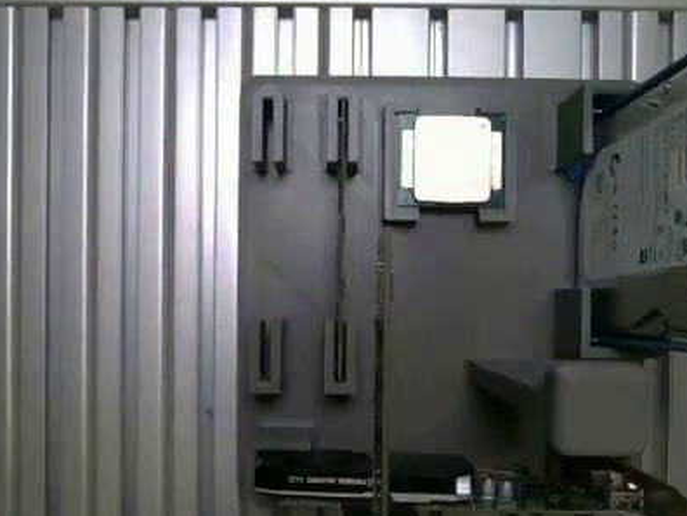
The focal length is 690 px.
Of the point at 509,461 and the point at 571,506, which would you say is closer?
the point at 571,506

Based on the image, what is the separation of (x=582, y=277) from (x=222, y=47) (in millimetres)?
216

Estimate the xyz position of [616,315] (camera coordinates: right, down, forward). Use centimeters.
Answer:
(12.0, 2.5, 30.1)

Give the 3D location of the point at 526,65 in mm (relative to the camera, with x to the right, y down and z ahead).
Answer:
(94, -99, 366)

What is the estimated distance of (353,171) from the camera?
0.35 m

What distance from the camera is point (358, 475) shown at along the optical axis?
27.0 centimetres

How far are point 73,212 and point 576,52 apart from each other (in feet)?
0.90

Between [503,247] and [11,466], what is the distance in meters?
0.28

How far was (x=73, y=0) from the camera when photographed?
36.3 cm

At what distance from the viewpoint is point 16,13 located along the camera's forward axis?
364 mm

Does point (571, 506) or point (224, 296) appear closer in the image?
point (571, 506)

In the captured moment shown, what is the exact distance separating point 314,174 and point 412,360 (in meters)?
0.11

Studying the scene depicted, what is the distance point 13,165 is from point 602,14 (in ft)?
1.04

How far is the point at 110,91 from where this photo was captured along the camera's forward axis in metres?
0.36

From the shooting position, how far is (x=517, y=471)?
300 millimetres

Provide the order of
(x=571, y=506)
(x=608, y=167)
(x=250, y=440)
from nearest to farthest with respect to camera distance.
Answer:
(x=571, y=506)
(x=608, y=167)
(x=250, y=440)

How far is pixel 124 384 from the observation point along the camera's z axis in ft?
1.13

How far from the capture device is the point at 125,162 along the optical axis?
0.36 metres

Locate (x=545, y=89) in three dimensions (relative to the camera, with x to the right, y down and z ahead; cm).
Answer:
(10.2, -8.5, 35.8)

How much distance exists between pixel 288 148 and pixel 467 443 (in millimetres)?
174

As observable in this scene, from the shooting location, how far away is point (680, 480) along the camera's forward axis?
0.35 metres

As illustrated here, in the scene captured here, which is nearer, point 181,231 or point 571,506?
point 571,506

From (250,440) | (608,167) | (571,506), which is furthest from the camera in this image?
(250,440)
